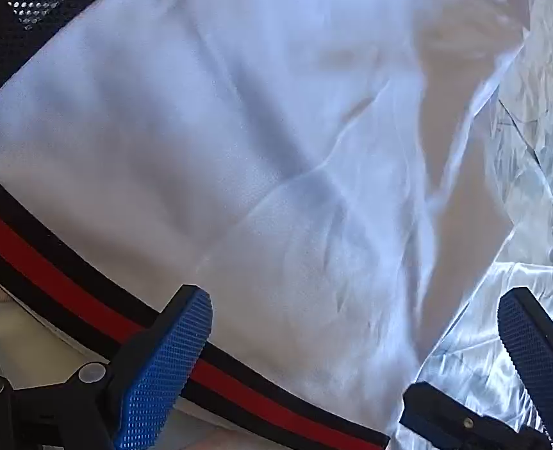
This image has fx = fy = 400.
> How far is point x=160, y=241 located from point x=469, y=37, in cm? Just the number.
27.1
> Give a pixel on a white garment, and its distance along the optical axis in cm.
x=264, y=101, 16.4 cm
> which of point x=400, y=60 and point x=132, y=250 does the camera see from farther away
point x=400, y=60
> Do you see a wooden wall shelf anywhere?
nope
